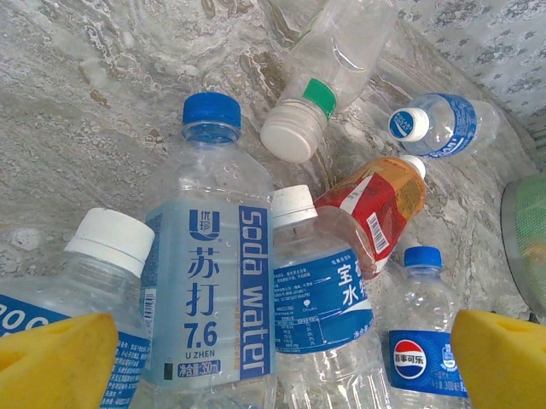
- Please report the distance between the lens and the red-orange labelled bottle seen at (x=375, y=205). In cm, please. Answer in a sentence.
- The distance between the lens and the red-orange labelled bottle seen at (x=375, y=205) is 21.4 cm.
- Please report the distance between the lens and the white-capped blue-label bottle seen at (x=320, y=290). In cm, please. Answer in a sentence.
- The distance between the lens and the white-capped blue-label bottle seen at (x=320, y=290) is 17.1 cm.
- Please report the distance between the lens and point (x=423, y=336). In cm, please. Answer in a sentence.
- The distance between the lens and point (x=423, y=336) is 24.4 cm.
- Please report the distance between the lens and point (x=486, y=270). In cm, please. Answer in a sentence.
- The distance between the lens and point (x=486, y=270) is 41.5 cm.
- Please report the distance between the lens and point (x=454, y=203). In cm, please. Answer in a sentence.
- The distance between the lens and point (x=454, y=203) is 40.2 cm.
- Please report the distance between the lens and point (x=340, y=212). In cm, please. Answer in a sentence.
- The distance between the lens and point (x=340, y=212) is 20.5 cm.
